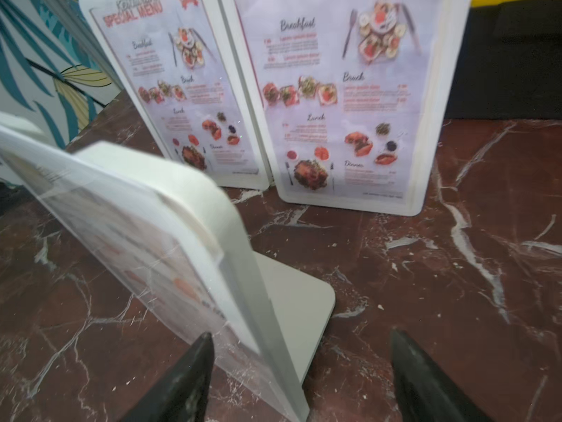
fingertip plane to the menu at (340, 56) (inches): 6
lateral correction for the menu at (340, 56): right
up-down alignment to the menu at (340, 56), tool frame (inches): 4 up
